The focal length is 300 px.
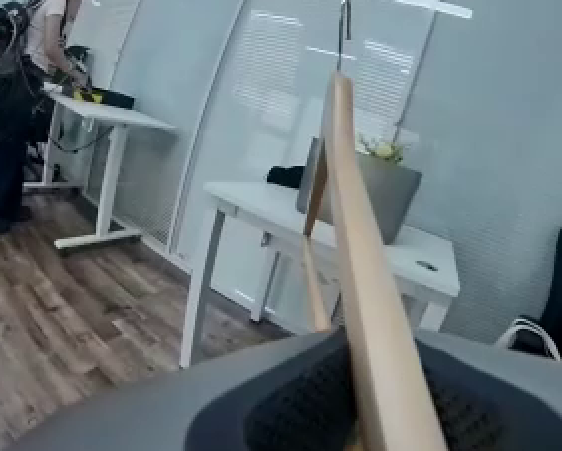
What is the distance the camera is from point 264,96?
154.5cm

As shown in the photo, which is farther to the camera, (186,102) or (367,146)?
(186,102)

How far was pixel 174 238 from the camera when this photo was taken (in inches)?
77.19

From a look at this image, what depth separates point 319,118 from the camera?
1.407m

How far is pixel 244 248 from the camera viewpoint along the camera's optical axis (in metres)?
1.692

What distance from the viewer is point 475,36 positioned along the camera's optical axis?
3.253ft

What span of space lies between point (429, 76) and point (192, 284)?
1.296 m

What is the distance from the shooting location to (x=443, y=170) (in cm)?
115.7

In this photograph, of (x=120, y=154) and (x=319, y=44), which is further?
(x=120, y=154)

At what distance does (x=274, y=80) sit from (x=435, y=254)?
1199mm

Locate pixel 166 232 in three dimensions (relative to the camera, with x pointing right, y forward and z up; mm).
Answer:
(-752, 2029, -54)

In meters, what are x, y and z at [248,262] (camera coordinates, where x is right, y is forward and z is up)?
(-0.180, 1.691, -0.200)

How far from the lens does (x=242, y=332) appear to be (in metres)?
1.534

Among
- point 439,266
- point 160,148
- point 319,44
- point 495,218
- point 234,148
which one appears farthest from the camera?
point 160,148

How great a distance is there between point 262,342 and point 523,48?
1866 mm

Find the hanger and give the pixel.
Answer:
[377, 318]

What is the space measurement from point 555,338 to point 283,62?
1821 mm

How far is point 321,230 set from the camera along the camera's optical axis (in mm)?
859
